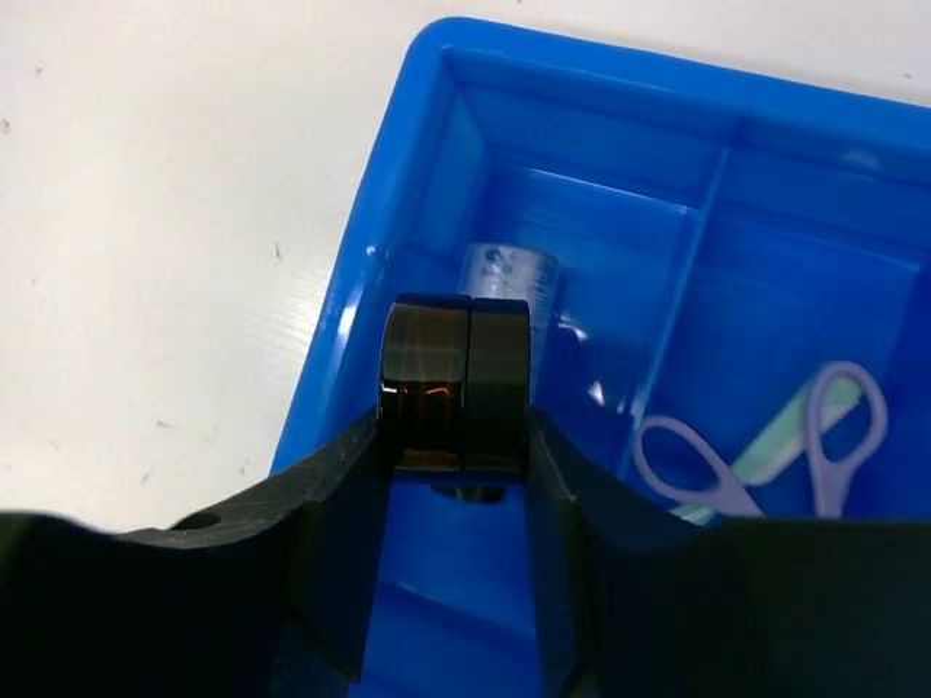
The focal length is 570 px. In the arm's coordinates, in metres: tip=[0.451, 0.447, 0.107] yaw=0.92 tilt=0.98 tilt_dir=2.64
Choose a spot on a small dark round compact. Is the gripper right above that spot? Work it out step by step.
Small dark round compact: pixel (454, 364)
Going straight down, the gripper lands at: (456, 418)
Error right in the picture: about 0.007 m
Error up in the picture: about 0.012 m
Picture right, in the arm's axes = (cos(yaw), sin(yaw)) = (cos(0.92), sin(0.92)) = (0.606, 0.796)
Picture up, in the arm's axes = (-sin(yaw), cos(yaw)) = (-0.796, 0.606)
Move = error right * picture right + error up * picture up = 0.007 * (0.606, 0.796) + 0.012 * (-0.796, 0.606) = (-0.005, 0.013) m
New position = tip + move = (0.451, 0.447) + (-0.005, 0.013) = (0.446, 0.460) m
Length of the move = sqrt((-0.005)^2 + 0.013^2) = 0.014 m
Lined up (within 0.02 m)? 0.014 < 0.02, so yes
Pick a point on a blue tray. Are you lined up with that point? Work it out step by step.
Blue tray: pixel (349, 291)
Going straight down, the gripper lands at: (456, 418)
Error right in the picture: about -0.031 m
Error up in the picture: about 0.034 m
Picture right, in the arm's axes = (cos(yaw), sin(yaw)) = (cos(0.92), sin(0.92)) = (0.606, 0.796)
Picture up, in the arm's axes = (-sin(yaw), cos(yaw)) = (-0.796, 0.606)
Move = error right * picture right + error up * picture up = -0.031 * (0.606, 0.796) + 0.034 * (-0.796, 0.606) = (-0.046, -0.004) m
New position = tip + move = (0.451, 0.447) + (-0.046, -0.004) = (0.405, 0.443) m
Length of the move = sqrt((-0.046)^2 + (-0.004)^2) = 0.046 m
Lined up (within 0.02 m)? 0.046 >= 0.02, so no
